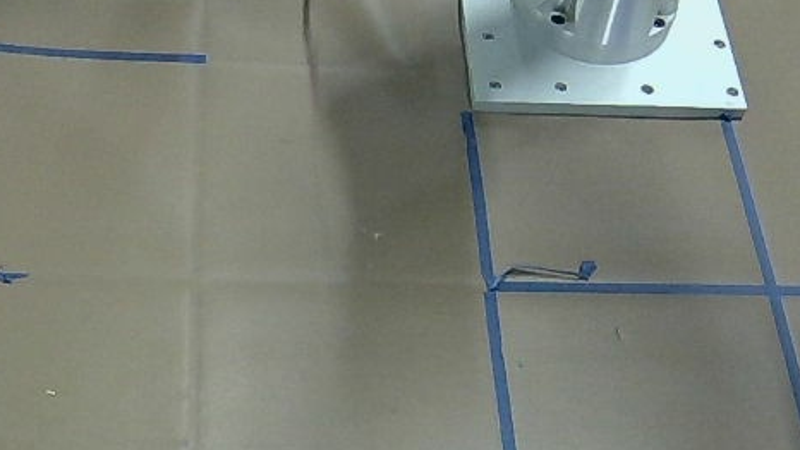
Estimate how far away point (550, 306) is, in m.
0.983
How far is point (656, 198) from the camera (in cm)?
103.9
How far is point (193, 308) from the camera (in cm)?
95.7
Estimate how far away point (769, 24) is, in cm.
115.4
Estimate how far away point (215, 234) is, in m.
0.995
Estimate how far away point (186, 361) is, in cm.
93.9
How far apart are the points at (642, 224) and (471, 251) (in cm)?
15.7
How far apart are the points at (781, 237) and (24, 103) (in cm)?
66.8
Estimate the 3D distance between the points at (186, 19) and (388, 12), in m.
0.189
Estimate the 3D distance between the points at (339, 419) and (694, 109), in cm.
46.5
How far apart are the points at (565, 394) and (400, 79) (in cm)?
34.3
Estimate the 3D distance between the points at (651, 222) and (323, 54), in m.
0.333
